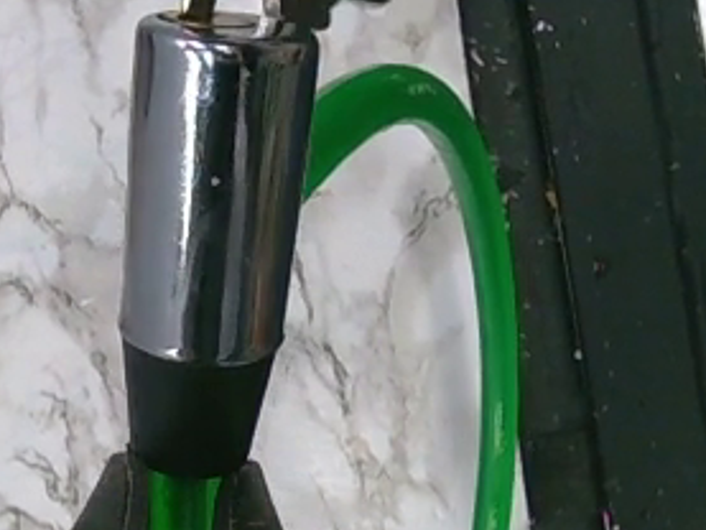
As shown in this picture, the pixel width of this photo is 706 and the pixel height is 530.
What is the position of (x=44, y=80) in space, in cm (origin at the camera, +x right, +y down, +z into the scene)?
(-13.6, -8.1, 43.7)

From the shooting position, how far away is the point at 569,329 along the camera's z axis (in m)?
0.41

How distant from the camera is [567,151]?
408 mm

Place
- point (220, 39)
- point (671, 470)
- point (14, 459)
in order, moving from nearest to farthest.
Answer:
1. point (220, 39)
2. point (671, 470)
3. point (14, 459)

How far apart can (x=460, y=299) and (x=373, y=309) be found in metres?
0.04

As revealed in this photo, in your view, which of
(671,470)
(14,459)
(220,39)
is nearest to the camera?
(220,39)

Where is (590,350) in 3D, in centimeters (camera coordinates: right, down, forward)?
(9.2, 3.4, 40.2)

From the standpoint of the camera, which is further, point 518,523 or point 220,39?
point 518,523

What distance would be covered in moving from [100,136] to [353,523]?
19.8cm

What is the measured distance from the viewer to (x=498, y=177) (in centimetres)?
41.5

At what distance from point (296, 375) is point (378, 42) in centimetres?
14.0

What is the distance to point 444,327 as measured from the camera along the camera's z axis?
0.41m

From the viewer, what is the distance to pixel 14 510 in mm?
428

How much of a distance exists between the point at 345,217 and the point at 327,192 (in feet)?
0.04

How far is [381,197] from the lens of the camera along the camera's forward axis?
0.41 meters

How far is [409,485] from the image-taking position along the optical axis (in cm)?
40.6

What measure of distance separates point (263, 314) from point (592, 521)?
1.029ft

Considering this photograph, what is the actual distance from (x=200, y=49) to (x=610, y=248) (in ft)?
1.04

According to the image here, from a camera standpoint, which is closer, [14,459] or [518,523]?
[518,523]

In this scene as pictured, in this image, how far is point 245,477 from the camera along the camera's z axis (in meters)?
0.13

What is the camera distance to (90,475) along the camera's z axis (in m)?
0.42

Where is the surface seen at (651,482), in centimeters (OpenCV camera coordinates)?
(11.5, 8.5, 39.5)

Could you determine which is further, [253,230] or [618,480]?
[618,480]
